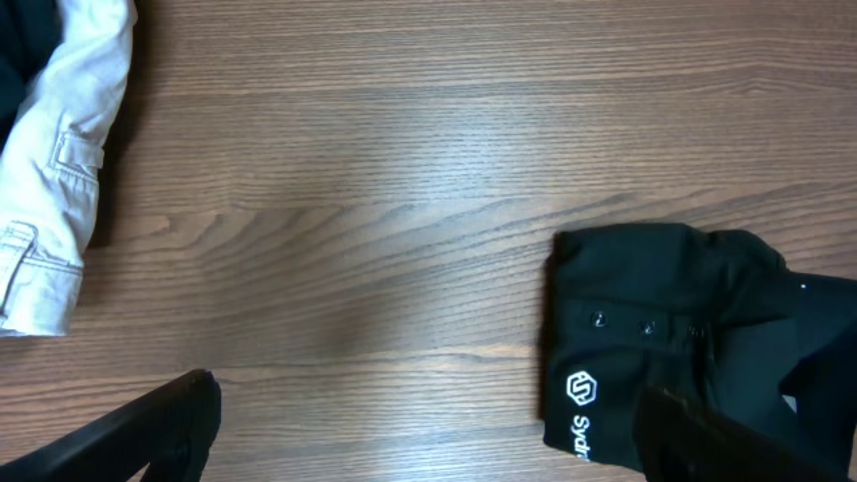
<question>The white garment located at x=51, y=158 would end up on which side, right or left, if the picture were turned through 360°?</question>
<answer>left</answer>
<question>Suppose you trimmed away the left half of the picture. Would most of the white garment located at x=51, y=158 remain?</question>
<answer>no</answer>
